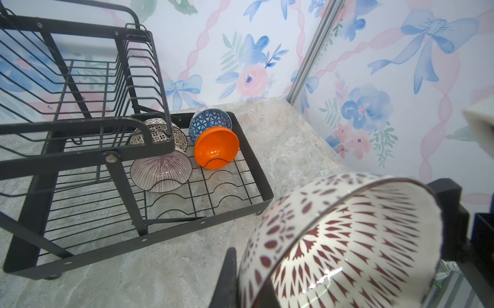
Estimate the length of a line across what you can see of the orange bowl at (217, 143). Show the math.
Real size ≈ 11.0 cm
Edges: (196, 161), (234, 134)
Size in the image = √((234 - 196)² + (161 - 134)²) = 47 px
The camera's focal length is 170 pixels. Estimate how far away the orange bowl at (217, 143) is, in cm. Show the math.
Depth = focal length × real size / size in the image = 170 × 11.0 / 47 = 39.8 cm
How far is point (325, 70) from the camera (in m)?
0.669
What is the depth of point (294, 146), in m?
0.601
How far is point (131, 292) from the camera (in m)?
0.282
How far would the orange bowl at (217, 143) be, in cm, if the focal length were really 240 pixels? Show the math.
Depth = focal length × real size / size in the image = 240 × 11.0 / 47 = 56.2 cm
